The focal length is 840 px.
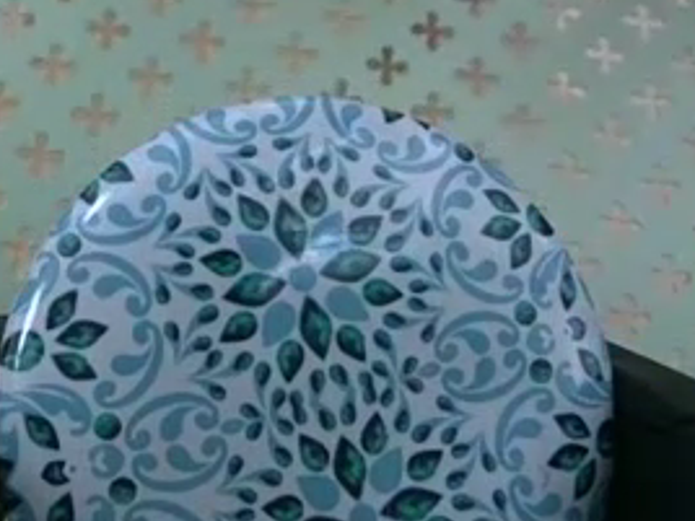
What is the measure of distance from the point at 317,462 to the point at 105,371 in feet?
0.064

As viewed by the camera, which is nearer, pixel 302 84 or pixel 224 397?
pixel 224 397

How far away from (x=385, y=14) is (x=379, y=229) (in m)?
0.074

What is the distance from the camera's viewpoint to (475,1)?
14.4 centimetres

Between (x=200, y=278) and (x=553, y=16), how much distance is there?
0.099 metres

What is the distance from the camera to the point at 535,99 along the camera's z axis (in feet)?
0.465

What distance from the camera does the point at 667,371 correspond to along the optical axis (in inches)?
3.73

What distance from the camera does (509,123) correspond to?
5.49 inches

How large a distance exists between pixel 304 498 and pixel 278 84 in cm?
7.5

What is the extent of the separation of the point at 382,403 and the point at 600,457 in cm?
2.2

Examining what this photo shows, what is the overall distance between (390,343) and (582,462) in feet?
0.067

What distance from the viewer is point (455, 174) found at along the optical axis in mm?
79

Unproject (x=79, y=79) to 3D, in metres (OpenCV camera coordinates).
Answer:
(-0.041, -0.028, 0.122)

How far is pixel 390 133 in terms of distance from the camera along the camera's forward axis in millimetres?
79

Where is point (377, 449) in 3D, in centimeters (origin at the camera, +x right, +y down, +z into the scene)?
(0.2, 1.6, 7.4)

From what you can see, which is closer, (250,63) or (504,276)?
(504,276)

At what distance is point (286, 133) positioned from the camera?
7.6 cm

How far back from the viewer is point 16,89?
11.9 centimetres

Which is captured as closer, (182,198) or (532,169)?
(182,198)

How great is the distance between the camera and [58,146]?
0.390 feet

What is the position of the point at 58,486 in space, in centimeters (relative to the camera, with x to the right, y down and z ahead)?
(-2.4, 1.9, 6.8)
